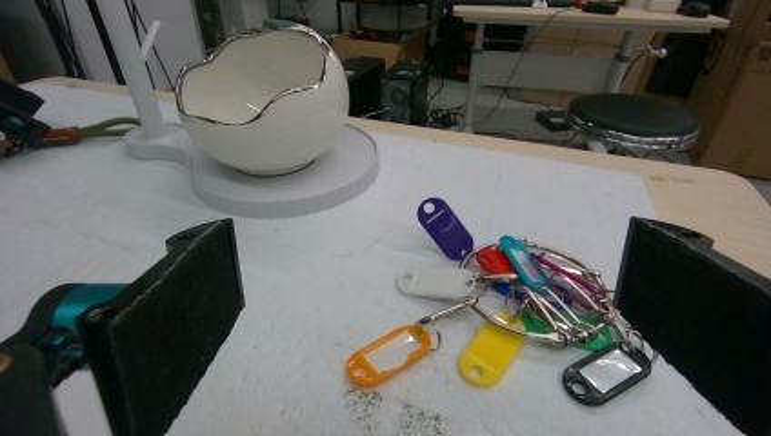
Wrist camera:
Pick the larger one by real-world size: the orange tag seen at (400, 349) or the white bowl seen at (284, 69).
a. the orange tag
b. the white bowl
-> b
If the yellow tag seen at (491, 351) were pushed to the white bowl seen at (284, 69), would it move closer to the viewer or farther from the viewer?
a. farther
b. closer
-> a
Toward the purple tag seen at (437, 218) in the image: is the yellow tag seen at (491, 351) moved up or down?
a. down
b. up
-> b
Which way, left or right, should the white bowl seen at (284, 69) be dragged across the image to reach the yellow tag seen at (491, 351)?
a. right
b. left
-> a
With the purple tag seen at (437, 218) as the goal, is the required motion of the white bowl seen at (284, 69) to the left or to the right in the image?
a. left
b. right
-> b
